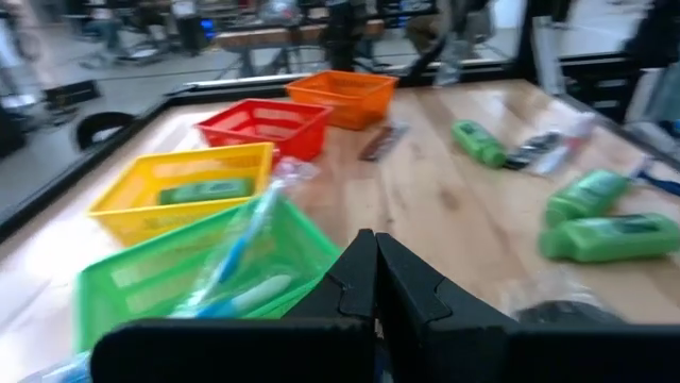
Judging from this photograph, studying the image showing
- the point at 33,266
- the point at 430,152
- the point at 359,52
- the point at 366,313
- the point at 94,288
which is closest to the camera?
the point at 366,313

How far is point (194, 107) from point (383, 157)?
557 millimetres

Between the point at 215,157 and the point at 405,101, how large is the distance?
0.450 meters

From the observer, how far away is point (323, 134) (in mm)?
557

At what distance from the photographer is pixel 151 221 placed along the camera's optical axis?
0.352 m

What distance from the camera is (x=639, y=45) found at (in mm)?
792

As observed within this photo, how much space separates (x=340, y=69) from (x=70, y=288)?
577 millimetres

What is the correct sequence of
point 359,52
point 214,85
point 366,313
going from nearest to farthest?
point 366,313
point 359,52
point 214,85

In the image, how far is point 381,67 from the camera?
86.6cm

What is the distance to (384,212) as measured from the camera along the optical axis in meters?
0.413

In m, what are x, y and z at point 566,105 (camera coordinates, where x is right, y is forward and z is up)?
(0.427, 0.647, 0.169)

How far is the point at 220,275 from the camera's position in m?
0.288

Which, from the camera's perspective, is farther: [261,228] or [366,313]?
[261,228]

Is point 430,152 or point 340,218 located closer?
point 340,218

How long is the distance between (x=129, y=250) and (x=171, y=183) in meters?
0.199

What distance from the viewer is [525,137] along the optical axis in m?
0.548

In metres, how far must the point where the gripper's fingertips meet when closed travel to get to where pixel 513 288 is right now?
0.234

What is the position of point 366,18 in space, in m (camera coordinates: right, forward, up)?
(0.046, 0.651, 0.335)

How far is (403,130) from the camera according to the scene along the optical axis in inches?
24.29

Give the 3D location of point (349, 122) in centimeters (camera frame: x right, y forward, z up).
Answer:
(1.3, 63.1, 13.2)

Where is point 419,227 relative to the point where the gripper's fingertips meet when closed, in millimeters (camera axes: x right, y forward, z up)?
(75, 271, -16)

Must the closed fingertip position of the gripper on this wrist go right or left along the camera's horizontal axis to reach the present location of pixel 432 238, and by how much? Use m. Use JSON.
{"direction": "right", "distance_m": 0.085}

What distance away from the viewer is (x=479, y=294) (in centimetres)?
29.0

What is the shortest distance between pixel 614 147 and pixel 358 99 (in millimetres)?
392

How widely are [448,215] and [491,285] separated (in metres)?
0.113

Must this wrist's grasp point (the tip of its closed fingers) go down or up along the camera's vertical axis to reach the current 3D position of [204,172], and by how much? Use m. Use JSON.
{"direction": "up", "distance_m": 0.049}

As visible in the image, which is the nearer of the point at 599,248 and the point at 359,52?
the point at 599,248
